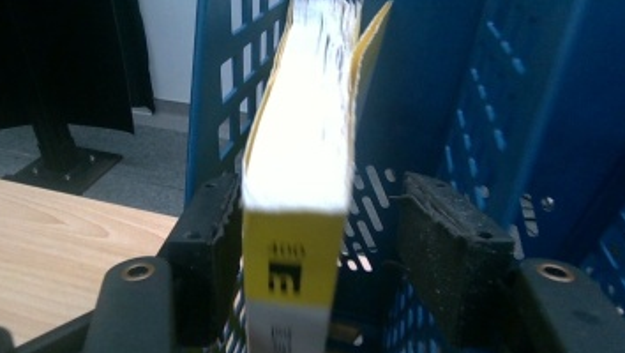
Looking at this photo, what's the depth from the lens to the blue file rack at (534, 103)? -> The depth is 9.1 centimetres.
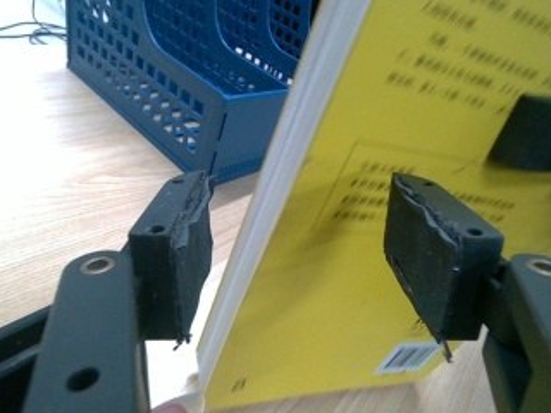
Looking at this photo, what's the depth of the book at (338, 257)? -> The depth is 13.8 centimetres.
